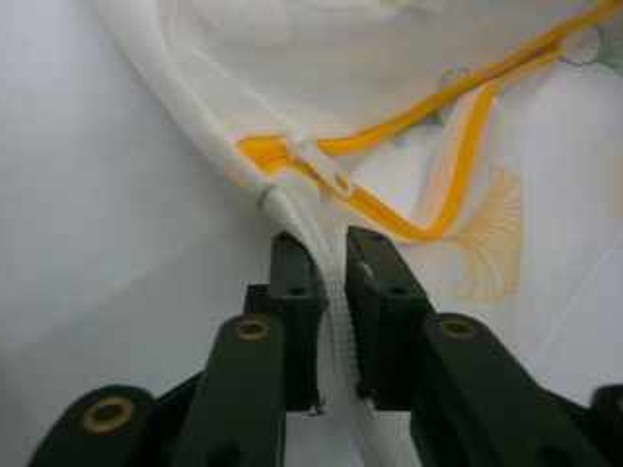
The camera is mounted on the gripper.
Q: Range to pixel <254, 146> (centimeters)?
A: 12 cm.
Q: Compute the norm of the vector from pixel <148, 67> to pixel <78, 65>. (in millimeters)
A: 43 mm.
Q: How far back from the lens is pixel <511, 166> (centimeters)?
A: 18 cm.
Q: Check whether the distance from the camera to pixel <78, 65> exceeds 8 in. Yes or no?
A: No.
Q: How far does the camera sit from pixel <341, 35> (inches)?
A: 7 in.
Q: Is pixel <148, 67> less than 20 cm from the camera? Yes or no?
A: Yes.
